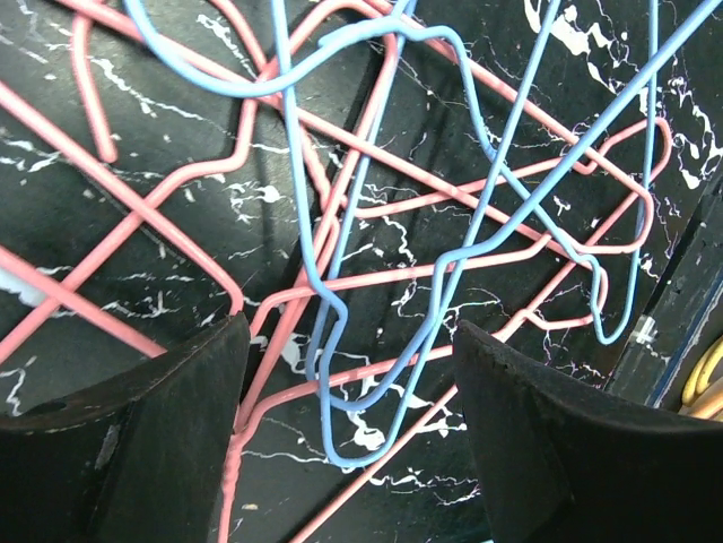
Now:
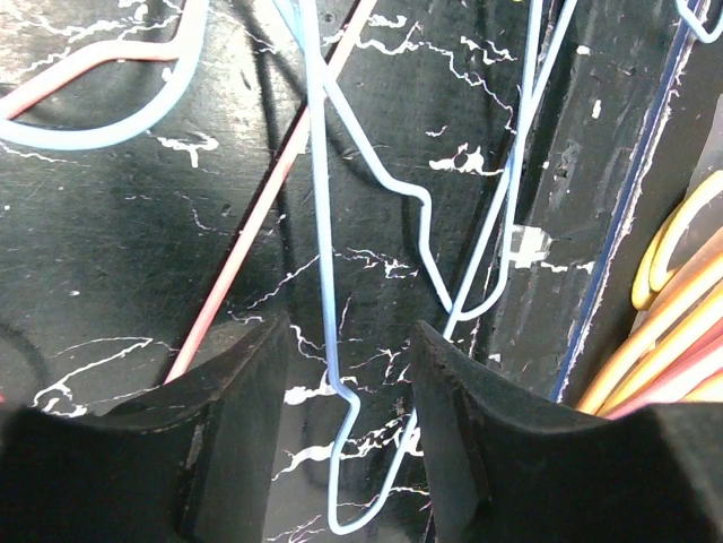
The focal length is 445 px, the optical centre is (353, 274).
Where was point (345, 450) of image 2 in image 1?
hidden
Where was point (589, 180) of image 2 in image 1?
[683, 301]
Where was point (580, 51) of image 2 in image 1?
[701, 224]
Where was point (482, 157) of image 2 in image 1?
[649, 264]
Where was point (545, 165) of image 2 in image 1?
[668, 282]
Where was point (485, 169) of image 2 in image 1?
[648, 271]
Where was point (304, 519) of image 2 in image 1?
hidden
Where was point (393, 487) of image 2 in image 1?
hidden
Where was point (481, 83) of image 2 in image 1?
[663, 224]
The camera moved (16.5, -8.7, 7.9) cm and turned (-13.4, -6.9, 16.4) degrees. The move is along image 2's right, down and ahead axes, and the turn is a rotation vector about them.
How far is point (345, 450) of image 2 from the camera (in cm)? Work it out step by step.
Same point in image 1: hidden, so can't triangulate
Estimated depth ≈ 20.1 cm
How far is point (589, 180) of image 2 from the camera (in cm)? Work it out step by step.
Same point in image 1: (683, 301)
Lens distortion: small
With the camera's turn undone = (683, 301) rotated by (13.4, 6.9, -16.4) degrees = (768, 76)
Shift in x = 768 - 589 = 179 px
Pixels from centre = 768 - 353 = 415 px
Depth = (focal length · move right - pixels from centre · move ahead) / shift = (445 · 16.5 - 415 · 7.9) / 179 = (7342.5 - 3278.5) / 179 = 4064 / 179 = 22.7 cm
